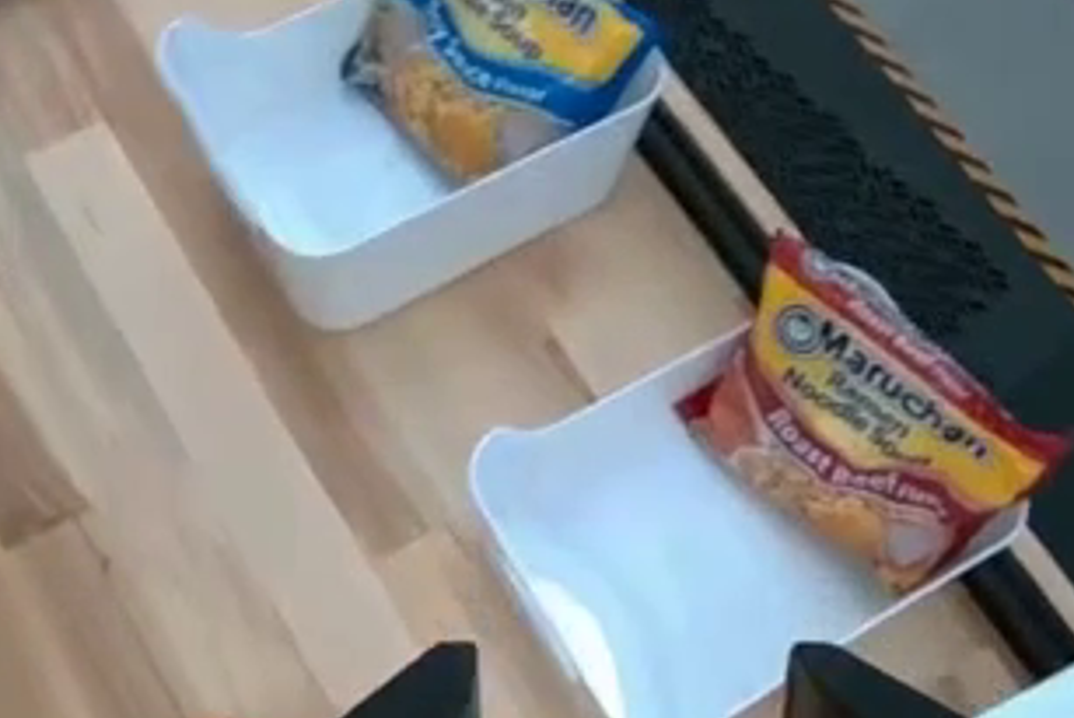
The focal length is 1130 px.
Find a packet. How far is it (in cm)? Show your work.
Pixel: (848, 418)
Endpoints: (752, 332), (980, 523)
Span in the image = sqrt((980 - 752)**2 + (523 - 332)**2) = 297 px
Actual span ~ 11.7 cm
Depth = focal length * actual span / span in the image = 1130 * 11.7 / 297 = 44.5 cm
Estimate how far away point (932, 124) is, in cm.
164.2
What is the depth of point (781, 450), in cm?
48.0
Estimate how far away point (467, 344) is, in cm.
54.1
